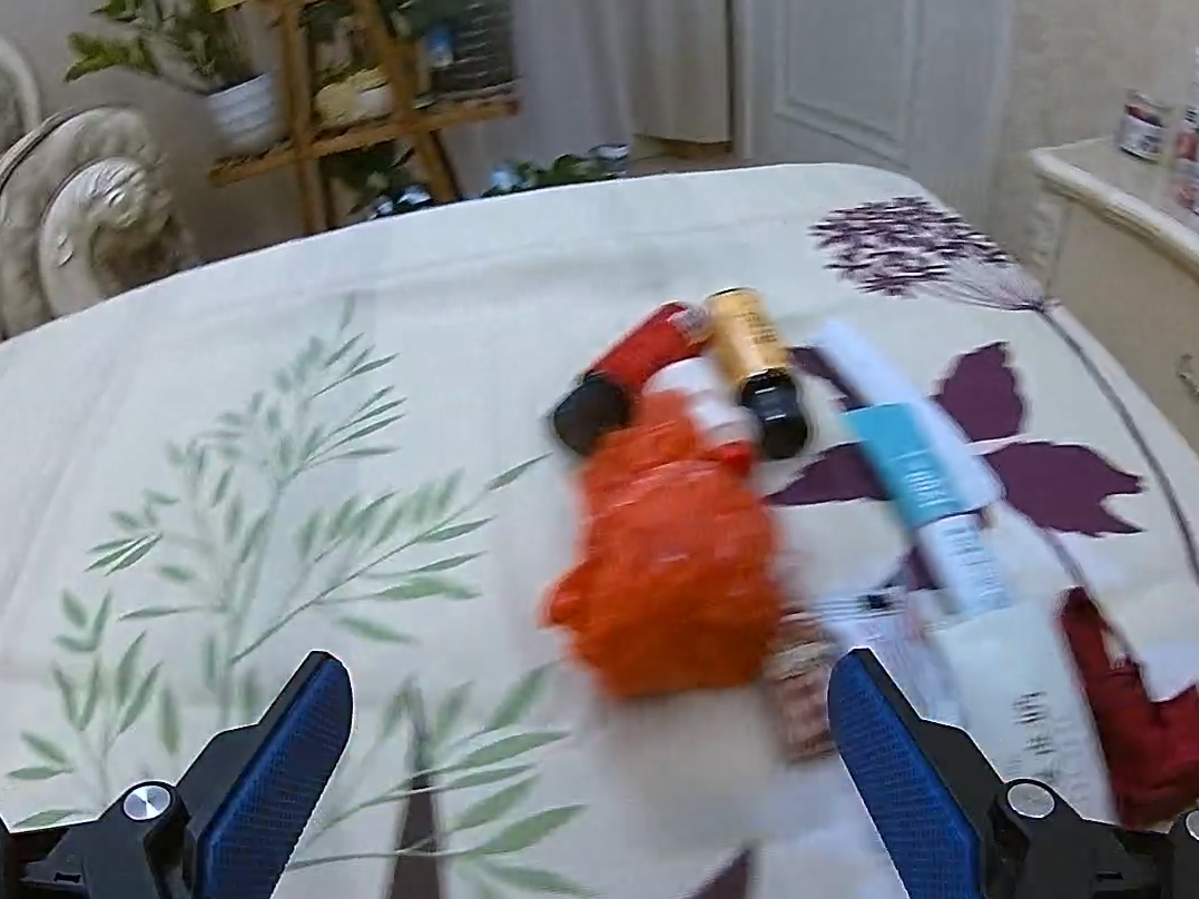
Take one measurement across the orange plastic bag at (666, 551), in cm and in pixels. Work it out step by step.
Actual span ~ 4.4 cm
Endpoints: (584, 529), (773, 580)
Span in the image = sqrt((773 - 584)**2 + (580 - 529)**2) = 196 px
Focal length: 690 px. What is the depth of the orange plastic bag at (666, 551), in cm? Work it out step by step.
Depth = focal length * actual span / span in the image = 690 * 4.4 / 196 = 15.5 cm
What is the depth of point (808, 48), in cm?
156.2
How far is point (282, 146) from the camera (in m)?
1.004
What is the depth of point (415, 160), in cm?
112.5
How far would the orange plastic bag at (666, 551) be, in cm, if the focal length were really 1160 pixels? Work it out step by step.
Depth = focal length * actual span / span in the image = 1160 * 4.4 / 196 = 26.0 cm
